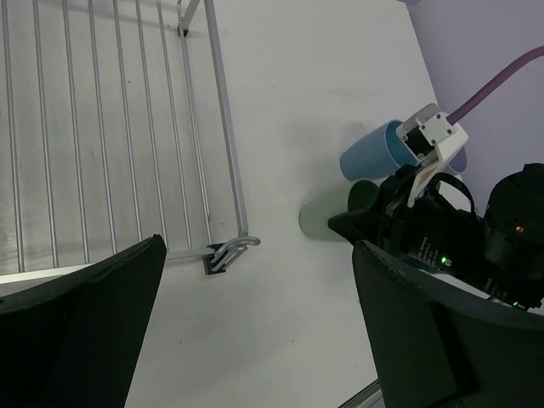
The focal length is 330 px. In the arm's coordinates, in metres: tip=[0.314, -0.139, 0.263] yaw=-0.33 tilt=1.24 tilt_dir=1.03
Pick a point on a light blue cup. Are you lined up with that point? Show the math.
Light blue cup: at (380, 153)
Going straight down, the gripper lands at: (142, 279)
Offset right in the picture ~ 0.278 m
Offset up in the picture ~ 0.183 m
Picture right, in the arm's axes = (cos(yaw), sin(yaw)) = (cos(-0.33), sin(-0.33)) = (0.946, -0.324)
Picture up, in the arm's axes = (-sin(yaw), cos(yaw)) = (0.324, 0.946)
Move = offset right * picture right + offset up * picture up = 0.278 * (0.946, -0.324) + 0.183 * (0.324, 0.946) = (0.322, 0.083) m
Target = tip + move = (0.314, -0.139) + (0.322, 0.083) = (0.636, -0.056) m
Length of the move = sqrt(0.322**2 + 0.083**2) = 0.333 m
Lined up (within 0.02 m)? 0.333 >= 0.02, so no
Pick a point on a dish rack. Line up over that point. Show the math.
Dish rack: at (89, 166)
Going straight down, the gripper lands at: (142, 279)
Offset right in the picture ~ -0.070 m
Offset up in the picture ~ 0.114 m
Picture right, in the arm's axes = (cos(yaw), sin(yaw)) = (cos(-0.33), sin(-0.33)) = (0.946, -0.324)
Picture up, in the arm's axes = (-sin(yaw), cos(yaw)) = (0.324, 0.946)
Move = offset right * picture right + offset up * picture up = -0.070 * (0.946, -0.324) + 0.114 * (0.324, 0.946) = (-0.029, 0.131) m
Target = tip + move = (0.314, -0.139) + (-0.029, 0.131) = (0.285, -0.008) m
Length of the move = sqrt((-0.029)**2 + 0.131**2) = 0.134 m
Already lined up (within 0.02 m)? 0.134 >= 0.02, so no
